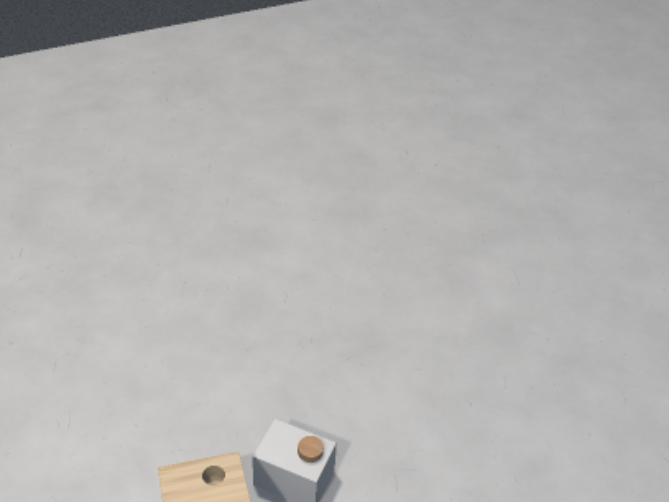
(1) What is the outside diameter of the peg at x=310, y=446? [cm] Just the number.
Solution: 2.2
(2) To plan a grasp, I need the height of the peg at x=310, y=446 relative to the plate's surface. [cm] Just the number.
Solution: 0.8
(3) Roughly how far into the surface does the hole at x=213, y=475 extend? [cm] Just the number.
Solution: 1.5
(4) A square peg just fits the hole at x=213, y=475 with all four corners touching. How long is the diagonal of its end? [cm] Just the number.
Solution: 1.8
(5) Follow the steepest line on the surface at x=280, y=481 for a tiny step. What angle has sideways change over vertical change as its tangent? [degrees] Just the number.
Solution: 0
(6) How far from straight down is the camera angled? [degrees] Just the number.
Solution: 48
